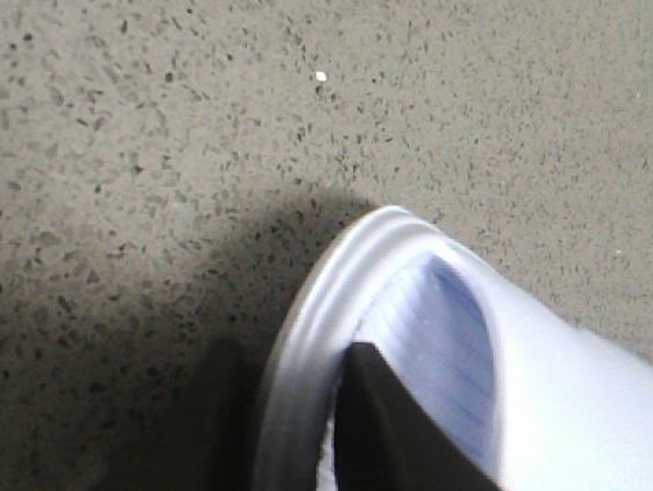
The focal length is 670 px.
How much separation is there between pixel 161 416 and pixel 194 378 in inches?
0.44

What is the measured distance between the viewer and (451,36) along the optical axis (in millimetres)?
219

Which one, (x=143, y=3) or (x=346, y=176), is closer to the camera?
(x=143, y=3)

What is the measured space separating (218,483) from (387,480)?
22mm

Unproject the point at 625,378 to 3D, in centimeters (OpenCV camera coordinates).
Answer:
(7.0, 3.1, 16.6)

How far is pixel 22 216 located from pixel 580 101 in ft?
0.792

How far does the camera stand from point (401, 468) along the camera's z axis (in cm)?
8.1

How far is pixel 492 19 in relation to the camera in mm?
238

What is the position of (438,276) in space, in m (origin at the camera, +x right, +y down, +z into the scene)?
(0.023, 0.006, 0.142)

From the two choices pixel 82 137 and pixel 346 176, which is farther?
pixel 346 176

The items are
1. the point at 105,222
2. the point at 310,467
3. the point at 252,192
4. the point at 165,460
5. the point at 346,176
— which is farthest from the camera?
the point at 346,176

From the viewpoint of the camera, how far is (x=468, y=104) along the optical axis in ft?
0.740

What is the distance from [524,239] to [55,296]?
0.585 ft

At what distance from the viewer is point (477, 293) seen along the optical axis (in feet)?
0.446

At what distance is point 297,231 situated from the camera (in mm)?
168

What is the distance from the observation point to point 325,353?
0.365 feet

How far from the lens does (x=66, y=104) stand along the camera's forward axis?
12.4cm

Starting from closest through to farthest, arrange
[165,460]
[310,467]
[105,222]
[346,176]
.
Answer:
1. [165,460]
2. [310,467]
3. [105,222]
4. [346,176]

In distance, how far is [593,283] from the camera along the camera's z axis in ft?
0.971

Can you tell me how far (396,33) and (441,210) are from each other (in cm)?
5.7

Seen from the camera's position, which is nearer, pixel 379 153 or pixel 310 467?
pixel 310 467

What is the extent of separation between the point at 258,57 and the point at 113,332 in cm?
7.2

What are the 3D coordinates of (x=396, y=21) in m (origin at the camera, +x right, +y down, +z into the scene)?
(0.021, -0.067, 0.198)
